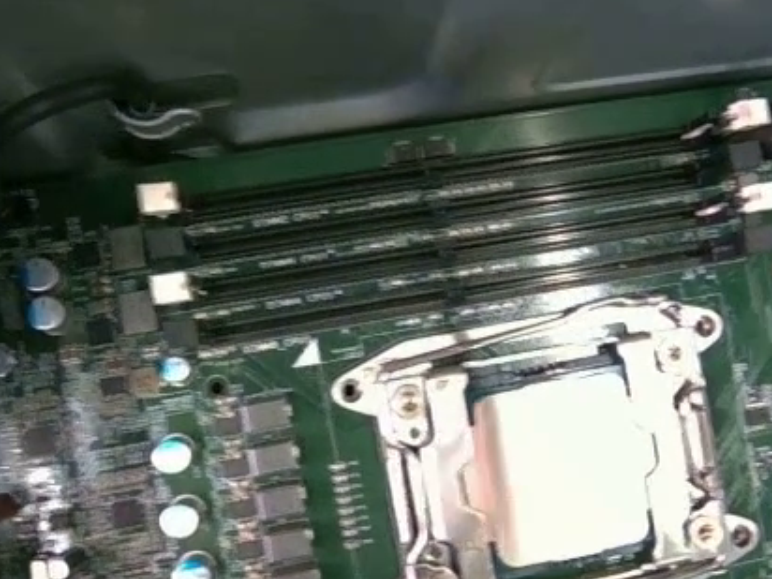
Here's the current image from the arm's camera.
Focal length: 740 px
1. If I tell a helper to swap the pale square chip located at (563, 465) with the socket, in which direction would they carry the pale square chip located at (563, 465) across the image, right or left?
Left
2. If x-coordinates increased from the right edge toward the left edge, would the pale square chip located at (563, 465) have a lower x-coordinate than the socket?
Yes
3. Would tapping the green board located at (122, 456) from the right move it closer to the middle of the image?
No
